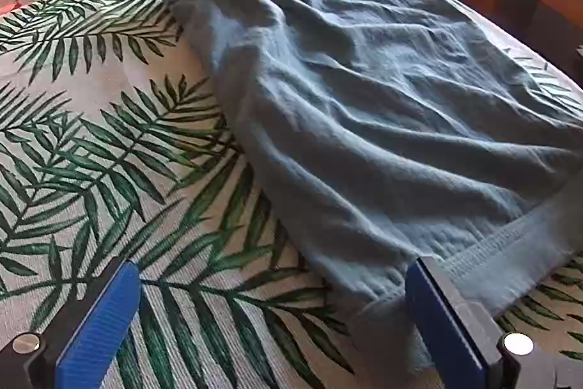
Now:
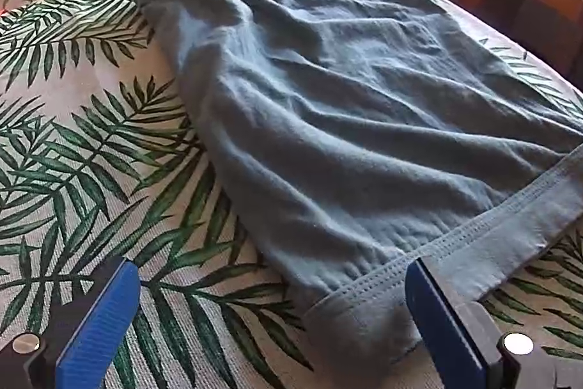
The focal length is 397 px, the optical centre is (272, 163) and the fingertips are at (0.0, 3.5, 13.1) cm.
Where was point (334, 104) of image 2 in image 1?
[368, 110]
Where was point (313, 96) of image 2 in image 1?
[348, 101]
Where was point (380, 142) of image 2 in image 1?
[415, 150]
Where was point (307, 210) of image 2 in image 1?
[350, 216]
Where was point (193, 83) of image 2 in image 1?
[230, 83]
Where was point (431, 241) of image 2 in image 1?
[467, 248]
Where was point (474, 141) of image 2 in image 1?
[503, 150]
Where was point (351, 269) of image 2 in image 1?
[394, 275]
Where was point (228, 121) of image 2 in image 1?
[269, 123]
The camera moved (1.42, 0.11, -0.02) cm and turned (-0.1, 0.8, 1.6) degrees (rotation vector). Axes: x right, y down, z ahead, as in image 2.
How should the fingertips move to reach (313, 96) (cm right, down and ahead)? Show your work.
Match in image 1: (348, 101)
Lens distortion: small
Corrected for the turn = (348, 101) rotated by (0.1, -0.8, -1.6) degrees = (341, 98)
Parallax in x = 341 - 313 = 28 px
Pixels from centre = 341 - 272 = 69 px
Depth = (focal length * move right - pixels from centre * move ahead) / parallax = (397 * 1.42 - 69 * (-0.02)) / 28 = (563.74 - (-1.38)) / 28 = 565.12 / 28 = 20.2 cm
Right of the camera = (x - centre x) * depth / focal length = (313 - 272) * 20.2 / 397 = 2.1 cm
Down from the camera = (y - centre y) * depth / focal length = (96 - 163) * 20.2 / 397 = -3.4 cm
From the fingertips = (right, down, depth) - fingertips = (2.1, -3.4, 20.2) - (0.0, 3.5, 13.1) = (2.1, -6.9, 7.1) cm
Is that point where the fingertips would close? no
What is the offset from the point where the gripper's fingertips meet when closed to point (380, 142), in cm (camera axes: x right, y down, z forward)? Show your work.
Match in image 1: (415, 150)
Lens distortion: too large to triangulate
Estimated depth ~ 16.8 cm
Right of the camera = (x - centre x) * depth / focal length = (380 - 272) * 16.8 / 397 = 4.6 cm
Down from the camera = (y - centre y) * depth / focal length = (142 - 163) * 16.8 / 397 = -0.9 cm
From the fingertips = (right, down, depth) - fingertips = (4.6, -0.9, 16.8) - (0.0, 3.5, 13.1) = (4.6, -4.4, 3.7) cm
Is that point where the fingertips would close? no
